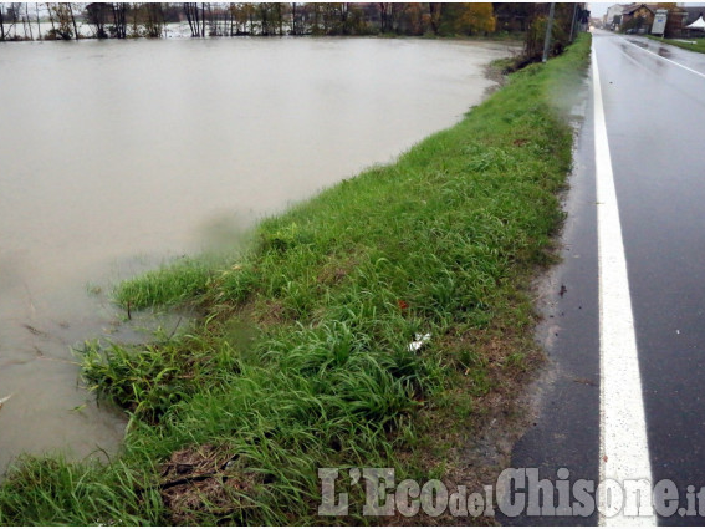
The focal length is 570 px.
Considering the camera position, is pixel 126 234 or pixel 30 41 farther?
pixel 30 41

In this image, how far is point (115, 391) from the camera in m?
3.43

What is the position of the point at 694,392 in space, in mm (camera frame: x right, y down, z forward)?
(1606, 602, 2742)

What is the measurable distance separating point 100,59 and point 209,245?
21.2 m

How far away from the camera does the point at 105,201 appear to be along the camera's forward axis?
23.1ft

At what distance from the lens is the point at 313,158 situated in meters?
8.97

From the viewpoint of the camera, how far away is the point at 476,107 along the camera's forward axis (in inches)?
516

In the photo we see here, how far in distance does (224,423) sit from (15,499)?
0.94 metres

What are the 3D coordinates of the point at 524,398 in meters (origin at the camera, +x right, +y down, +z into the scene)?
(0.80, 0.62, 2.69)

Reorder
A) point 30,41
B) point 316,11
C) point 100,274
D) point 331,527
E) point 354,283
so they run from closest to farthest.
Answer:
point 331,527 → point 354,283 → point 100,274 → point 30,41 → point 316,11

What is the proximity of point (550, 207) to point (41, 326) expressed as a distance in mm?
4218

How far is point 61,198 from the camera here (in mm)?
7118

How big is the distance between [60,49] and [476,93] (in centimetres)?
2211

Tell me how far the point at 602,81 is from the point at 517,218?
12.9m

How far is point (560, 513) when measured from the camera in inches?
84.7

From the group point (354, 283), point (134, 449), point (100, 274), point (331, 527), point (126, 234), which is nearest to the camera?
point (331, 527)

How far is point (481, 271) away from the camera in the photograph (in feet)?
12.4

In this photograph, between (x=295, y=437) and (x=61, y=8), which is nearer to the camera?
(x=295, y=437)

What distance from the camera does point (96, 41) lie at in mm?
33244

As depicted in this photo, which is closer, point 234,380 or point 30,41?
point 234,380

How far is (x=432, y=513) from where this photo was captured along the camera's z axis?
6.92ft

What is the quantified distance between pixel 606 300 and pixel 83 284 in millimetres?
4120

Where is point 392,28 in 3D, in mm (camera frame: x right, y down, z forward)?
(3196, -19037, 46330)
